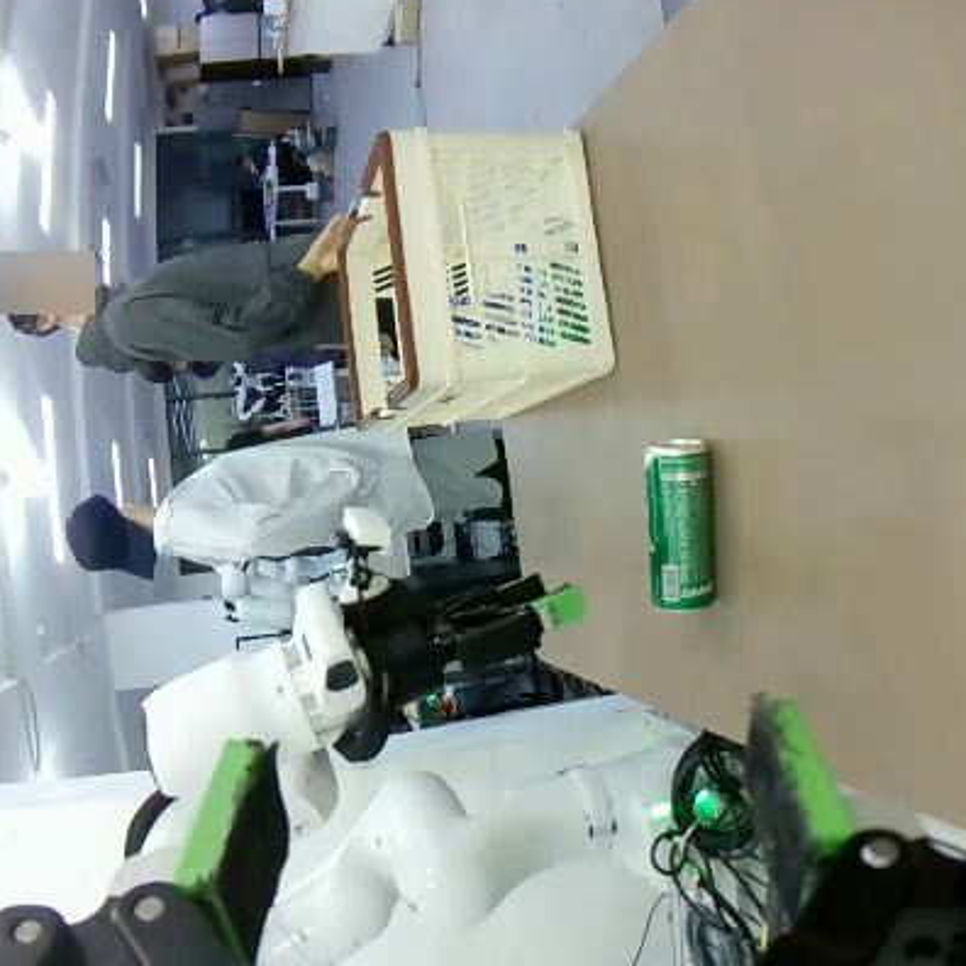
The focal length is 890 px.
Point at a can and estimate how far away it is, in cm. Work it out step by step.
Location: (684, 523)
Opposite edges: (678, 440), (683, 610)
Size in the image = √((683 - 678)² + (610 - 440)²) = 170 px
True size ≈ 13.2 cm
Depth = focal length × true size / size in the image = 890 × 13.2 / 170 = 69.1 cm
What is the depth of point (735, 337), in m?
0.630
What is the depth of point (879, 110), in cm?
44.3
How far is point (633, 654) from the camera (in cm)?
88.1
